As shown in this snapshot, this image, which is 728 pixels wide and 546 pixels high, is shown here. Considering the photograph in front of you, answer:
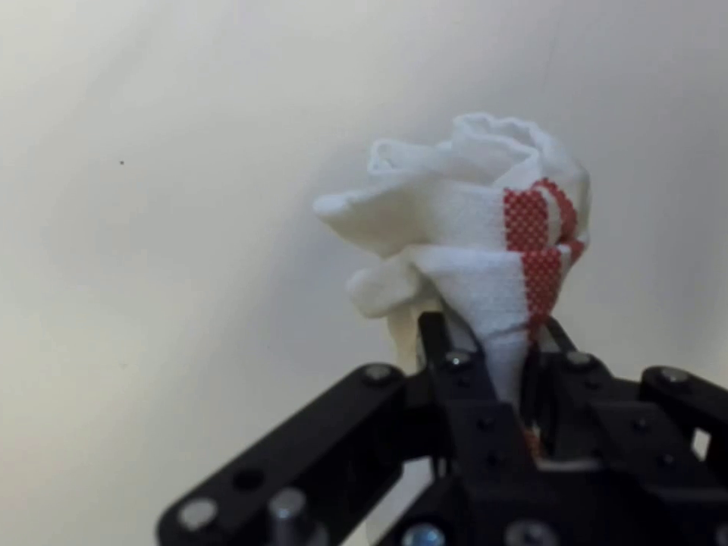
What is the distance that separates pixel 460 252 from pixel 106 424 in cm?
21.9

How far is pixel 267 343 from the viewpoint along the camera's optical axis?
0.902ft

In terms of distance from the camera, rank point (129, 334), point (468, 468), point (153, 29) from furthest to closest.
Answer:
point (129, 334)
point (153, 29)
point (468, 468)

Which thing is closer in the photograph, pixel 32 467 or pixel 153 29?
pixel 153 29

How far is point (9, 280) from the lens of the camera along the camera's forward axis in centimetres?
25.6

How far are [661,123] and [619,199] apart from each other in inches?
1.57

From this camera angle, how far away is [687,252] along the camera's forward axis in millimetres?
280

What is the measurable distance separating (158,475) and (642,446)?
258 mm

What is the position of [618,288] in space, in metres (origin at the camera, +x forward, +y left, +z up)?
(0.283, -0.131, -0.008)

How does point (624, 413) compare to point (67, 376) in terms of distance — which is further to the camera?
point (67, 376)

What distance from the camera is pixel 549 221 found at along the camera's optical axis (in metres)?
0.138

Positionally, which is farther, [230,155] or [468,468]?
[230,155]

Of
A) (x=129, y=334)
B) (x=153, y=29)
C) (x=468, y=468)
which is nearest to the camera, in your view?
(x=468, y=468)

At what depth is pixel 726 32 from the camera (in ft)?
0.842

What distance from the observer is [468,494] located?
0.272ft

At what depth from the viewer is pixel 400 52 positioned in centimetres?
24.7

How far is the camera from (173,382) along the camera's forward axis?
276 millimetres

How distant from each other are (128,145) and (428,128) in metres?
0.133

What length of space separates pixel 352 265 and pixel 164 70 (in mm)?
118

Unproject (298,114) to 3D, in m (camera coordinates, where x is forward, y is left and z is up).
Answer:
(0.249, 0.029, 0.071)

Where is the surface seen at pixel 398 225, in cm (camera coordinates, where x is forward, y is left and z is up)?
(15.4, -1.0, 1.3)

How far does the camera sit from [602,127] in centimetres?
26.2

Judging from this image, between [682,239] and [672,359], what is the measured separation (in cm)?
6.6
